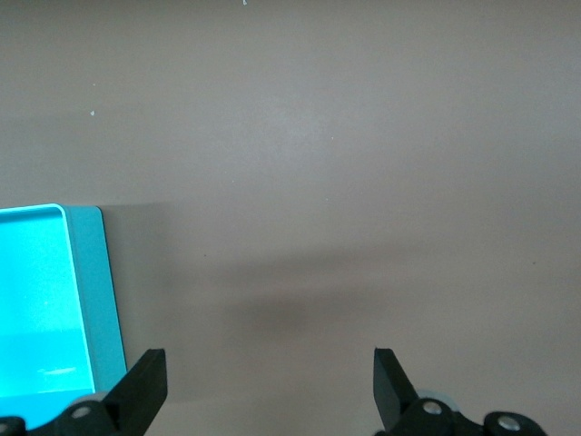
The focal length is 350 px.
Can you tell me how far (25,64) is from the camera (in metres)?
0.535

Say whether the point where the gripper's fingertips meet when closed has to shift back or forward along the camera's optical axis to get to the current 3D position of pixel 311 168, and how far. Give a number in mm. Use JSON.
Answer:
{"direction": "forward", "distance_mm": 384}

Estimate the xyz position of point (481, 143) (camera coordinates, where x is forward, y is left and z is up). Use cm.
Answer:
(54.2, -29.2, 12.1)

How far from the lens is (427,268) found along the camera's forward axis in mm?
564

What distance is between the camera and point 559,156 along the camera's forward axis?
1.780 feet

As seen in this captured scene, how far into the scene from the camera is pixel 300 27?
0.525 m

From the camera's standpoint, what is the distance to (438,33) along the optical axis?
52.4 centimetres

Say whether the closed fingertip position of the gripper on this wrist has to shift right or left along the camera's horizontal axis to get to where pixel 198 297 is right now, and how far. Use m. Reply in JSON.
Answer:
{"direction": "left", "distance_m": 0.144}

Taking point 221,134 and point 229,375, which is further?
point 229,375

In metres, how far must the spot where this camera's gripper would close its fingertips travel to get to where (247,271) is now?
0.408

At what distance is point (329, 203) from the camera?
0.554 m

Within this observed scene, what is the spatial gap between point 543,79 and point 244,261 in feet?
1.764

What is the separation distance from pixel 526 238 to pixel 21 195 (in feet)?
2.654

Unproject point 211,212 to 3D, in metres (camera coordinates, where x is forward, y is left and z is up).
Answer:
(0.557, 0.130, 0.016)

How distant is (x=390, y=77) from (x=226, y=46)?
25.3cm

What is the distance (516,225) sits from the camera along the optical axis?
21.85 inches

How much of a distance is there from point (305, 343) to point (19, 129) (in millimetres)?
567

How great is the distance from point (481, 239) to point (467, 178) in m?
0.100

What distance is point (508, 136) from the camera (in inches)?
21.26

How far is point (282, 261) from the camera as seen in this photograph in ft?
1.852

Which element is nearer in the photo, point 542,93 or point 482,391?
point 542,93

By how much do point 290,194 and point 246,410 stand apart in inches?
14.61

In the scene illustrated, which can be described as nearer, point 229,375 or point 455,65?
point 455,65

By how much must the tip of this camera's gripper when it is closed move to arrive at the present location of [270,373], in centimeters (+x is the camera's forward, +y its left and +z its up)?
(42.1, 2.9, -19.1)

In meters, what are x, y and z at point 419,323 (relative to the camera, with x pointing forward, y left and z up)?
(0.573, -0.207, -0.167)
